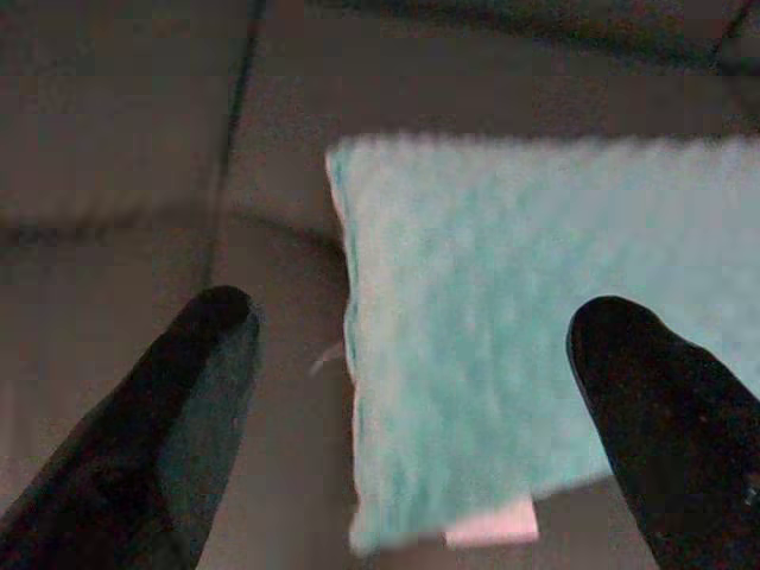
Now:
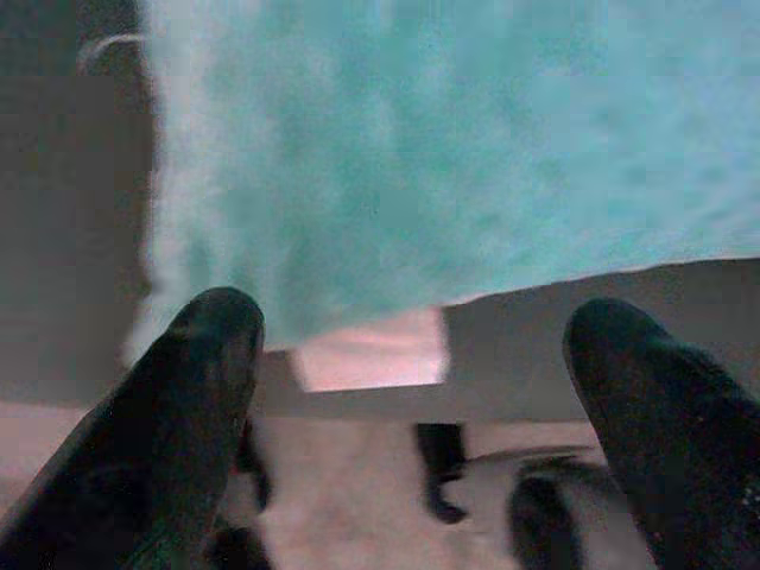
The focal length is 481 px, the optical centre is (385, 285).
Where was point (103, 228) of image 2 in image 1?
[331, 449]
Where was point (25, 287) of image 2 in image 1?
[285, 486]
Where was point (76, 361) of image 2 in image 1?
[304, 534]
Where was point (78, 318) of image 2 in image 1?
[311, 505]
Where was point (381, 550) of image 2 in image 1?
out of view
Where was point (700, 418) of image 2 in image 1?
on the gripper
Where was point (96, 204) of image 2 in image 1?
[328, 436]
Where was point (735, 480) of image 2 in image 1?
on the gripper
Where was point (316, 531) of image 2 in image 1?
out of view
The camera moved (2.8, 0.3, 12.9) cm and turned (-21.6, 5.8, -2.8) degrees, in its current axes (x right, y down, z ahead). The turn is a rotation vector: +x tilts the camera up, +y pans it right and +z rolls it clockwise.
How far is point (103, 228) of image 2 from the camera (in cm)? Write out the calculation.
Match in image 1: (331, 449)
Lens distortion: small
With the camera's turn undone = (331, 449) rotated by (21.6, -5.8, 2.8) degrees = (281, 259)
Shift in x = 281 - 103 = 178 px
Pixels from centre = 281 - 385 = -104 px
Depth = (focal length × move right - pixels from centre × move ahead) / shift = (481 × 2.8 - (-104) × 12.9) / 178 = (1346.8 - (-1341.6)) / 178 = 2688.4 / 178 = 15.1 cm
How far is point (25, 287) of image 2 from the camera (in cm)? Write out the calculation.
Match in image 1: (285, 486)
Lens distortion: small
With the camera's turn undone = (285, 486) rotated by (21.6, -5.8, 2.8) degrees = (237, 291)
Shift in x = 237 - 25 = 212 px
Pixels from centre = 237 - 385 = -148 px
Depth = (focal length × move right - pixels from centre × move ahead) / shift = (481 × 2.8 - (-148) × 12.9) / 212 = (1346.8 - (-1909.2)) / 212 = 3256 / 212 = 15.4 cm
